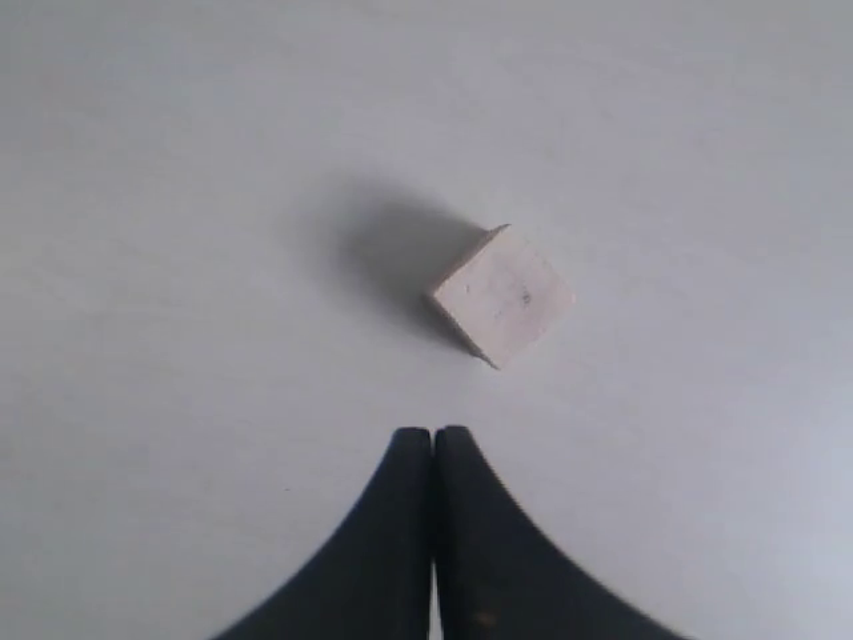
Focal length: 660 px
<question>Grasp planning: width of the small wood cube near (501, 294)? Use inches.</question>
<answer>1.6 inches</answer>
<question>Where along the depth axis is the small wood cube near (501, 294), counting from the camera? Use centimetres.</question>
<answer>24.2 centimetres</answer>
